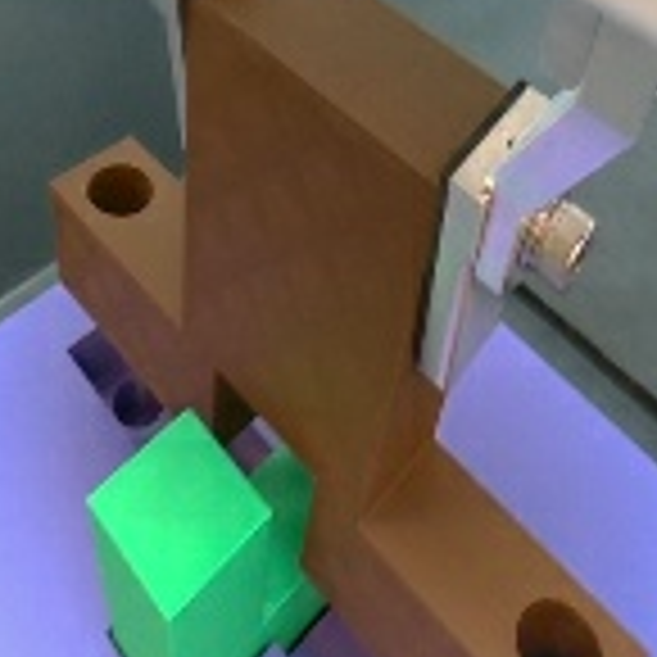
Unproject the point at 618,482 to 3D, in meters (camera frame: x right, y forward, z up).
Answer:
(0.099, 0.245, -0.040)

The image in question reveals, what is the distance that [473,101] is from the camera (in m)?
0.125

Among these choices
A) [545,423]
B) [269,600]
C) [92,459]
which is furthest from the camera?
[545,423]

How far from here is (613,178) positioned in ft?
1.136

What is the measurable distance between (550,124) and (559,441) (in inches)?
6.55

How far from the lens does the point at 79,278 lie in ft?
0.680

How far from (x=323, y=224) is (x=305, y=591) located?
107 mm

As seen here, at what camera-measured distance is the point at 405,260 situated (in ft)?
0.392

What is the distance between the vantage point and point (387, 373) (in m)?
0.132

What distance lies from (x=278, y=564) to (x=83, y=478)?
67 millimetres

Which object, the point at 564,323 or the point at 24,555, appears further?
the point at 564,323

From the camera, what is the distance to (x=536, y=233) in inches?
4.34

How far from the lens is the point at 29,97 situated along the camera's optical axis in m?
0.312

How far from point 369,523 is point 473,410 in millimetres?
105

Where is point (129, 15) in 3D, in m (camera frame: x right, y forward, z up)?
(-0.095, 0.335, 0.111)

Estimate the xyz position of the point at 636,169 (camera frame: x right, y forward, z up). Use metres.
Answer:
(0.144, 0.341, 0.056)

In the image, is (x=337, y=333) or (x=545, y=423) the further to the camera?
(x=545, y=423)

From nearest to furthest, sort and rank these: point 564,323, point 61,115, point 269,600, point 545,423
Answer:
point 269,600, point 545,423, point 61,115, point 564,323

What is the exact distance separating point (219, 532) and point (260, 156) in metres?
0.063

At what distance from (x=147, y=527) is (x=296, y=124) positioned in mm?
74

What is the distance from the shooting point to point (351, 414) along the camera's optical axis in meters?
0.144

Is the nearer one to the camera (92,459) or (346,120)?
(346,120)

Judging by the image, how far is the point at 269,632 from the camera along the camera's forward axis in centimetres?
19.8
